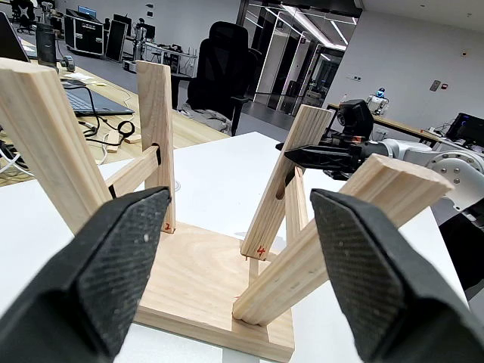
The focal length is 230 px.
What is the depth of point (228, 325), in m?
0.228
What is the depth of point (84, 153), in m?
0.117
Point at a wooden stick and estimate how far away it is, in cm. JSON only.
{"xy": [38, 117], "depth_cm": 9.5}
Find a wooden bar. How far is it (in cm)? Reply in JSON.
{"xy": [311, 121], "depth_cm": 27.1}
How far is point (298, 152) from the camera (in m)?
0.273
